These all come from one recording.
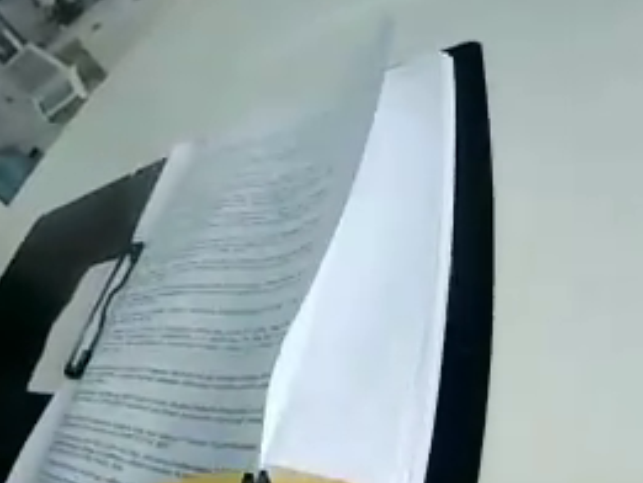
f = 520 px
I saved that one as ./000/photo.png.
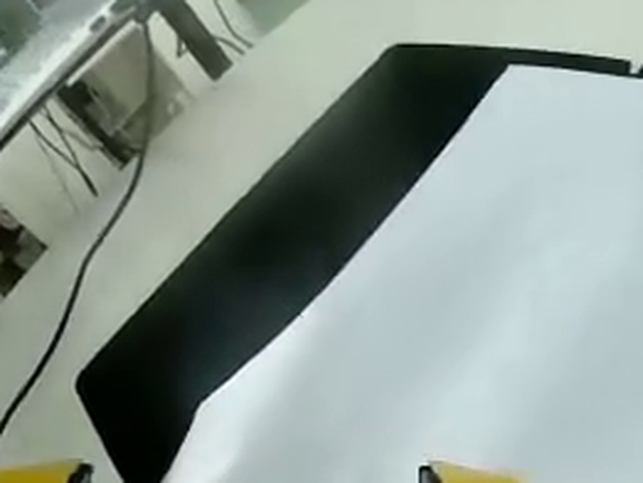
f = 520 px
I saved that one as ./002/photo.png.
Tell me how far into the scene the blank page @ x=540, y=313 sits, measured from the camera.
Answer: About 173 mm from the camera.
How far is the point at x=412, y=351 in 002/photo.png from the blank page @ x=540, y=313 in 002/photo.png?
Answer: ~50 mm
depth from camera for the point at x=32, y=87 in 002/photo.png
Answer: I'd say 346 mm.
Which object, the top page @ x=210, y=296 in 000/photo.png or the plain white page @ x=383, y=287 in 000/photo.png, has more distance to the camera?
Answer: The top page.
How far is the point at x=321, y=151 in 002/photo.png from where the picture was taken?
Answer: 317 mm or so.
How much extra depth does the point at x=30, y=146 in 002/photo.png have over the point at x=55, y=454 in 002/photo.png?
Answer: My estimate is 1366 mm.
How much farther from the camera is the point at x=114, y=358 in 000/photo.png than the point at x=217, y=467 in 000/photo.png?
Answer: Estimated 74 mm.
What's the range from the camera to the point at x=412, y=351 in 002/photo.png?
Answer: Maybe 190 mm.
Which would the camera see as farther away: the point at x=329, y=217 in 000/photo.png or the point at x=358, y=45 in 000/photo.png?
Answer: That's the point at x=358, y=45 in 000/photo.png.
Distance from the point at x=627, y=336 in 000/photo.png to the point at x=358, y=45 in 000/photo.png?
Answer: Looks like 288 mm.
